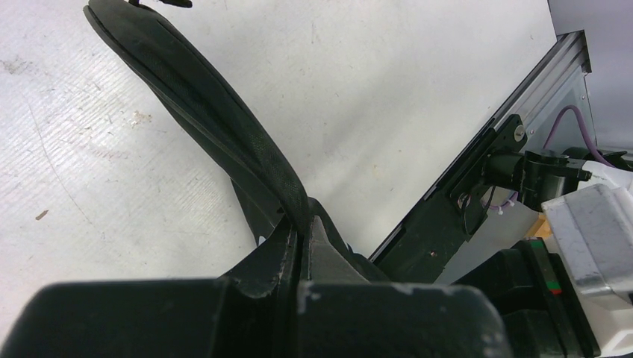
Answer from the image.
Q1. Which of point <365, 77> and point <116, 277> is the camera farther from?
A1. point <365, 77>

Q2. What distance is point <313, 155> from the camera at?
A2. 40.6 cm

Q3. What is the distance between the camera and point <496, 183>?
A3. 54.9 cm

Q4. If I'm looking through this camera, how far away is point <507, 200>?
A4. 59.9 cm

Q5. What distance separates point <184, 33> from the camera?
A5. 31.0 cm

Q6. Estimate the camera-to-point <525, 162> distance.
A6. 49.1 cm

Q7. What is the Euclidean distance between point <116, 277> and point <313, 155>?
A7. 25.7 cm

